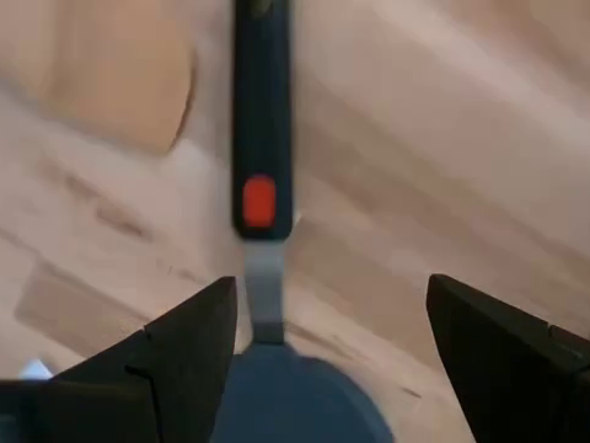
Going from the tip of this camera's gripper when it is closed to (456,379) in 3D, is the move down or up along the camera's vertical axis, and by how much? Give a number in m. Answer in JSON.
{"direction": "down", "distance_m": 0.017}

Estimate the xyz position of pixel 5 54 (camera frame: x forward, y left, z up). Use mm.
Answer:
(178, 129, 74)

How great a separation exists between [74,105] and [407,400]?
0.697 ft

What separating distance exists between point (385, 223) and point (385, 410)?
0.098m

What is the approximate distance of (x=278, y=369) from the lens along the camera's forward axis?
201 mm

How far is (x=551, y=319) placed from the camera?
0.182 meters

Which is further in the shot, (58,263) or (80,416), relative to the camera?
(58,263)

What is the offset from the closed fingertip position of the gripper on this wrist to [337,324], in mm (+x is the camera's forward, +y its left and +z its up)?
(85, -8, -31)

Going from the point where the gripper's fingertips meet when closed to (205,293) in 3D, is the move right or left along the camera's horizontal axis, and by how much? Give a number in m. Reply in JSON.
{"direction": "left", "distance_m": 0.033}

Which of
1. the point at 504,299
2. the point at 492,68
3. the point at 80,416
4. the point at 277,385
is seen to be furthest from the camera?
the point at 277,385

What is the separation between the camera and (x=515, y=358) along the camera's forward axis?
0.070 metres

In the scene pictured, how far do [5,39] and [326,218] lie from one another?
0.163 m

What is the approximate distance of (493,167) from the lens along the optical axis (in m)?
0.170

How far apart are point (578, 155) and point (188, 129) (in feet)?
0.555

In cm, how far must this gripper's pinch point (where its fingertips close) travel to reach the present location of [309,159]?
8.4

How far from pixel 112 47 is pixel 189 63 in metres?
0.034

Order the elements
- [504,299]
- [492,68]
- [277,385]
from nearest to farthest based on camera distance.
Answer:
[492,68] → [504,299] → [277,385]

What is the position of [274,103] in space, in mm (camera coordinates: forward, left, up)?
(158, 8, 46)

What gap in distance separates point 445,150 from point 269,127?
7.6 centimetres

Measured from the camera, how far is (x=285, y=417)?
0.673ft

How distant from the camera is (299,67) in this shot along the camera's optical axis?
0.556ft

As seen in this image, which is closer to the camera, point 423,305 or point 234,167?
point 234,167

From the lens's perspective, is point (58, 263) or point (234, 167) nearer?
point (234, 167)

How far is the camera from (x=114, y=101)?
177 millimetres

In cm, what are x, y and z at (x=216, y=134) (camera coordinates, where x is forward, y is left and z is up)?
(18.0, 3.5, 3.9)

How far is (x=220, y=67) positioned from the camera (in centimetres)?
17.3

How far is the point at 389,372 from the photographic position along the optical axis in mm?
197
